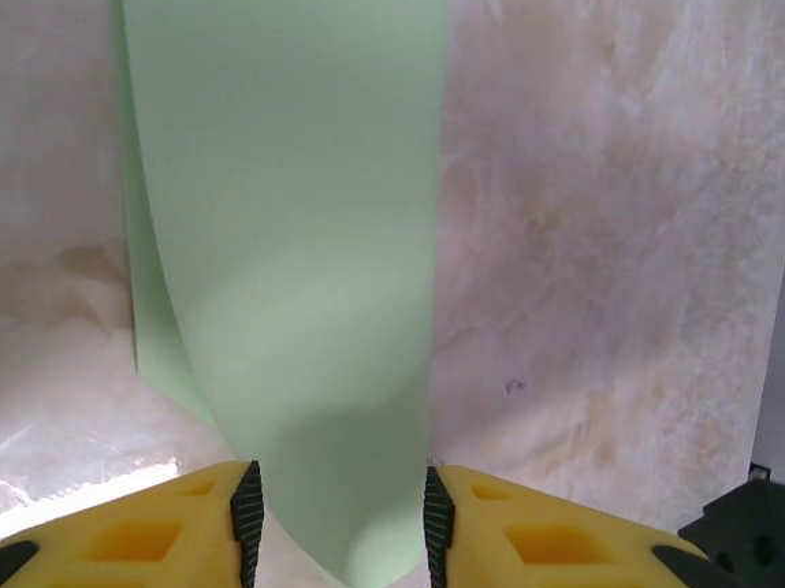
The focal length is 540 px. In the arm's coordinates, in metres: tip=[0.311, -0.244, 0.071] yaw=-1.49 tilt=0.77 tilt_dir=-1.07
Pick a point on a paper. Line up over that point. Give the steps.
Paper: pixel (296, 234)
Going straight down, the gripper lands at: (197, 400)
Error right in the image ≈ 0.029 m
Error up in the image ≈ 0.041 m
Image right, in the arm's axes = (cos(yaw), sin(yaw)) = (cos(-1.49), sin(-1.49)) = (0.081, -0.997)
Image up, in the arm's axes = (-sin(yaw), cos(yaw)) = (0.997, 0.081)
Move = error right × image right + error up × image up = 0.029 × (0.081, -0.997) + 0.041 × (0.997, 0.081) = (0.043, -0.026) m
Goal = tip + move = (0.311, -0.244) + (0.043, -0.026) = (0.354, -0.270) m
Distance to move = √(0.043² + (-0.026)²) = 0.050 m
Lined up before the move (within 0.02 m)? 0.050 ≥ 0.02, so no
